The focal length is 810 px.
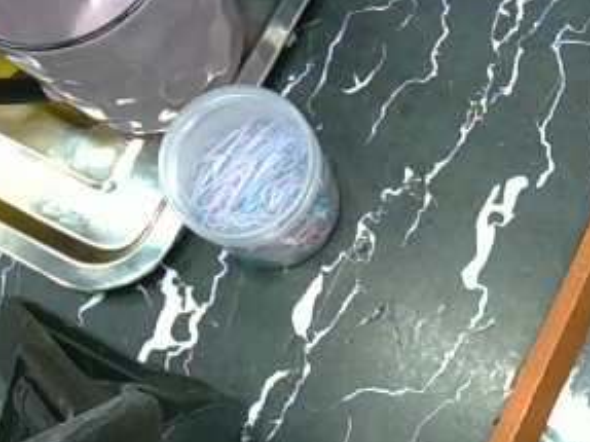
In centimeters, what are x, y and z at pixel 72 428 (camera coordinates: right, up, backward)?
(-3.2, -3.1, -12.3)

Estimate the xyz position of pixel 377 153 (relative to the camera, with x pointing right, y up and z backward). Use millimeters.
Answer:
(36, 29, -353)

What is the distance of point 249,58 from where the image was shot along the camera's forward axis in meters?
0.368

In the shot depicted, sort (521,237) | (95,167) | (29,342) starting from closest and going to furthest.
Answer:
(29,342), (521,237), (95,167)

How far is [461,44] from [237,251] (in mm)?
135

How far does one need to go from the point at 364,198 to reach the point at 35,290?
5.91 inches

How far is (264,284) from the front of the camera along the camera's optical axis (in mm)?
350

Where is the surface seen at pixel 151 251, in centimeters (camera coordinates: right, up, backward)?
(-5.9, -1.4, -35.5)

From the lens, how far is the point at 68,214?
382 mm

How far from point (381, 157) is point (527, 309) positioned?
9.1 centimetres

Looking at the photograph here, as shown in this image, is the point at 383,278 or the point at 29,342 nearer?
the point at 29,342

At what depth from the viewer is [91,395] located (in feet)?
0.681

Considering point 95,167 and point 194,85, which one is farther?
point 95,167

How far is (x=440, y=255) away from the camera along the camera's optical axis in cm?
33.4

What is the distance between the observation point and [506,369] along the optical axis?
314mm

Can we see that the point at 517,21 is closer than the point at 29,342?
No

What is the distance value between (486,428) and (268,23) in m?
0.199

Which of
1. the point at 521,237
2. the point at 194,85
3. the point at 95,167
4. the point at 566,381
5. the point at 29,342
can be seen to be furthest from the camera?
the point at 95,167

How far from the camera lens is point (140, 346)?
0.357 meters

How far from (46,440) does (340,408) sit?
22.0 cm

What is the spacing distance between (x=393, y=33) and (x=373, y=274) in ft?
0.356

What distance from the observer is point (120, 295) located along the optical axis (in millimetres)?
365

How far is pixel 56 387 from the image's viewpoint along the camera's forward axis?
0.208m
